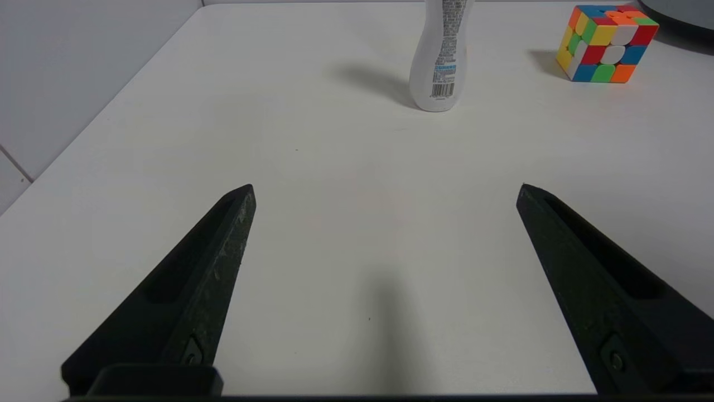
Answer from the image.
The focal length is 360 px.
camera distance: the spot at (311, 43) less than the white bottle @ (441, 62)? No
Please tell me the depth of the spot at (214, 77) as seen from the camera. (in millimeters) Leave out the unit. 456
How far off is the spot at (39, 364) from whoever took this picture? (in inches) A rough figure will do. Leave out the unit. 8
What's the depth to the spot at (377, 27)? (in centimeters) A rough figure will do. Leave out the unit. 55
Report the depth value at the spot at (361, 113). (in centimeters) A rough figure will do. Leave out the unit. 39
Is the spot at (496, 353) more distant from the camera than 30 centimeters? No
